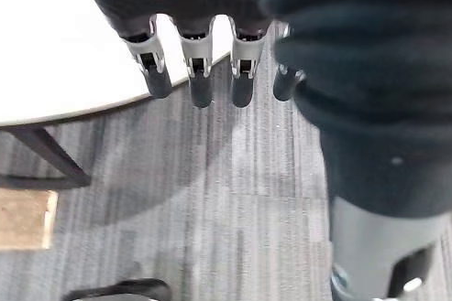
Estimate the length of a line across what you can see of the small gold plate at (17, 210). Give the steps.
Real size: about 12.0 cm
Endpoints: (15, 249), (19, 190)
Size in the image = sqrt((19 - 15)^2 + (249 - 190)^2) = 59 px
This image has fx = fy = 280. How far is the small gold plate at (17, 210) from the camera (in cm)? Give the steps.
Distance from the camera = focal length * real size / size in the image = 280 * 12.0 / 59 = 56.9 cm
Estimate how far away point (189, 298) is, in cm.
61.2
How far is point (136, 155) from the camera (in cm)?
64.9
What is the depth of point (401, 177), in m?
0.06
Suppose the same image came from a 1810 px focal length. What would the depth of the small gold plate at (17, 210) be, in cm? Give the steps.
Distance from the camera = focal length * real size / size in the image = 1810 * 12.0 / 59 = 368.1 cm
